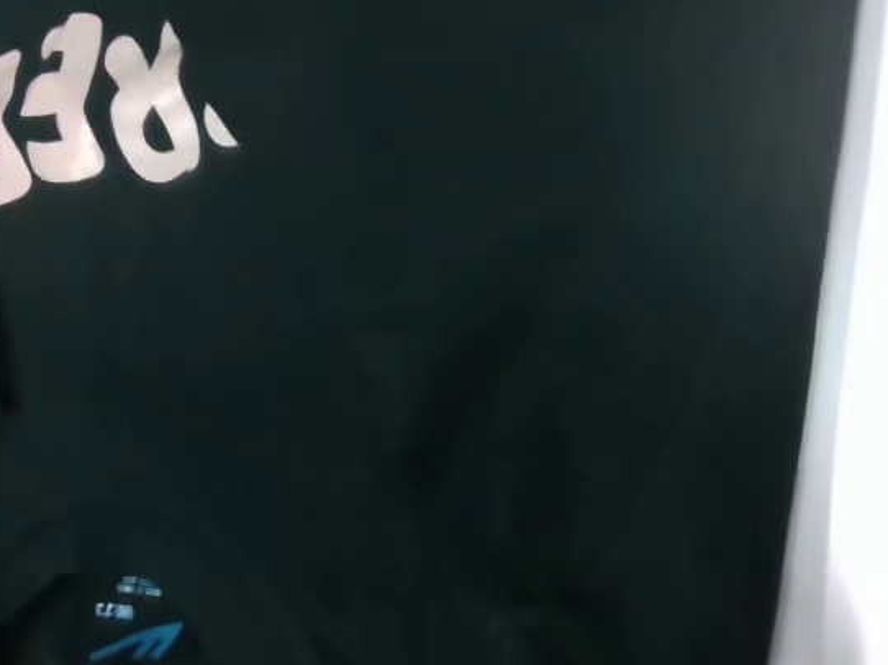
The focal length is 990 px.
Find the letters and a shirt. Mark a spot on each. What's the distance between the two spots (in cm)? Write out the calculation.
Letters: at (69, 110), depth ≈ 32.4 cm
Shirt: at (677, 420), depth ≈ 22.3 cm
Offset across the image ≈ 19.2 cm
Depth offset = 32.4 − 22.3 = 10.1 cm
Straight-line distance = √(offset across the image² + depth offset²) = √(19.2² + 10.1²) = 21.7 cm
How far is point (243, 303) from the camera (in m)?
0.288
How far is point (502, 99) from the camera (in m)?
0.242
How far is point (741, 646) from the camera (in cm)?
21.6
